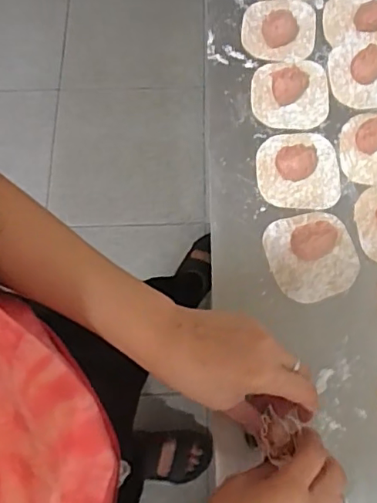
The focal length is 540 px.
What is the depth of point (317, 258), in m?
0.462
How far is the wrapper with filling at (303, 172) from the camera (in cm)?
51.0
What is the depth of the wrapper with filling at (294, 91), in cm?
53.7
